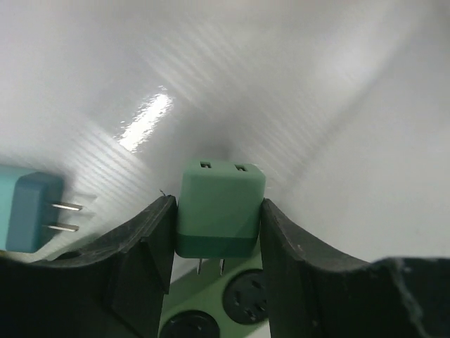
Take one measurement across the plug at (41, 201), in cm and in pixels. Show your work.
Physical size ≈ 4.1 cm
Edge pixels: (41, 172), (41, 246)
Size in pixels = 246 − 172 = 74 px
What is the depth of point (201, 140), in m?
0.18
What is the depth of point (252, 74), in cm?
17.6
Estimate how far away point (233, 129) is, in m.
0.18
